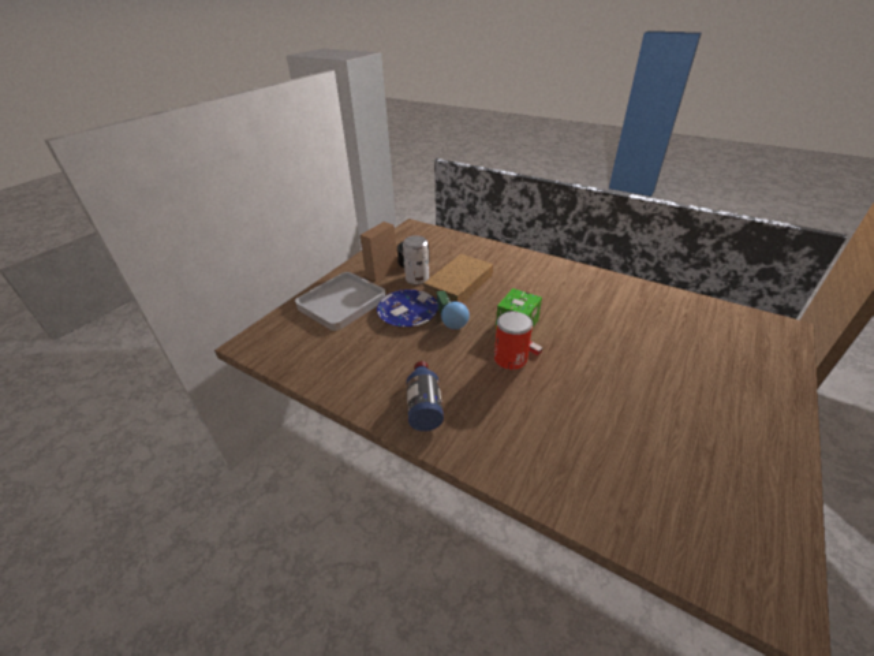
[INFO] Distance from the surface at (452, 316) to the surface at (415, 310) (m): 0.14
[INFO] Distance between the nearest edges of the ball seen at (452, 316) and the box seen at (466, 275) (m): 0.04
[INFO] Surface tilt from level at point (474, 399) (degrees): 0
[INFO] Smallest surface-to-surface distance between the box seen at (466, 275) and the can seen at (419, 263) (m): 0.03
